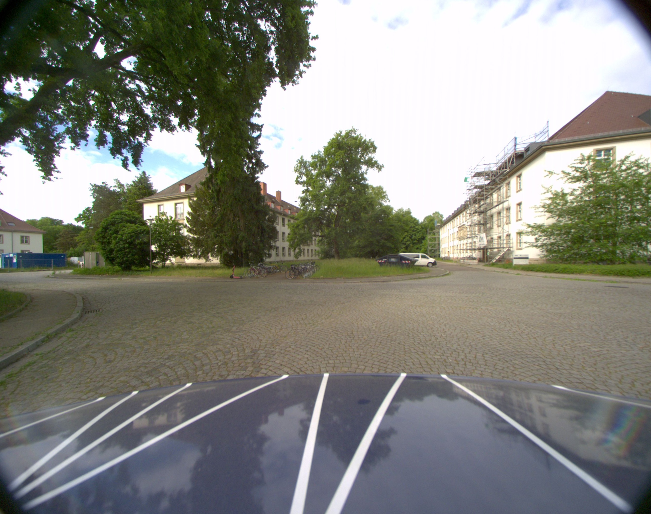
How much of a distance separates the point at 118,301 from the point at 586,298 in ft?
59.3

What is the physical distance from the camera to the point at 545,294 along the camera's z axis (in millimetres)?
8864

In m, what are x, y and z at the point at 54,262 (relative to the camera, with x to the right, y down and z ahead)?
(-51.25, 0.63, 43.02)

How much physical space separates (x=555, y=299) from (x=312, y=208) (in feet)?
115

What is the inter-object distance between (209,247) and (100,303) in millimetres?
13059

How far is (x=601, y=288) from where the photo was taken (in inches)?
413

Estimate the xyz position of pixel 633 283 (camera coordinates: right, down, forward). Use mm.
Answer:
(16792, 1295, 12519)

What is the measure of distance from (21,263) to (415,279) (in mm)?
63087

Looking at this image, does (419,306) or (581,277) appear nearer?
(419,306)

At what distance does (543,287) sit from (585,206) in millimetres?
14164

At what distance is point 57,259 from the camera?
4342 cm

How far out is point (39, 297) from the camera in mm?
10694

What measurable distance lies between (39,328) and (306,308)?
6.88 meters

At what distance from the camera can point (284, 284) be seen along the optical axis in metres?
15.1

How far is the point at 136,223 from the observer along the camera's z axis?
2465cm

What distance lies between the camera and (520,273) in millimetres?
18827

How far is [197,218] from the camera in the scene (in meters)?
22.5

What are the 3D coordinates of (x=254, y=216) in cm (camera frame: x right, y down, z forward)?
(-787, -469, 2482)

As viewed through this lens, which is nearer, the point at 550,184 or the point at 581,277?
the point at 581,277

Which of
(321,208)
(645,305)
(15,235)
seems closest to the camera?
(645,305)

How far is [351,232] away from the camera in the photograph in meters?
40.7

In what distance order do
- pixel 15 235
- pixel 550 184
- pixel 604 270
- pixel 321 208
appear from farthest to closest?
pixel 15 235, pixel 321 208, pixel 550 184, pixel 604 270

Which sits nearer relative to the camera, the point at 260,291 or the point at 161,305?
the point at 161,305
